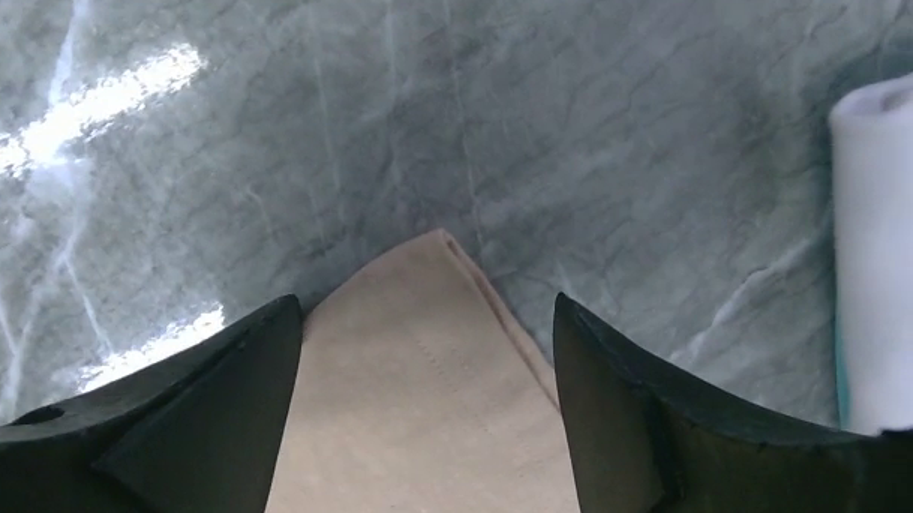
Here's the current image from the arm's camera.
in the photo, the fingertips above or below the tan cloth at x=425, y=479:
above
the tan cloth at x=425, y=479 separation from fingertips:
6.3 cm
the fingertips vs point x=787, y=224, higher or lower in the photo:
lower
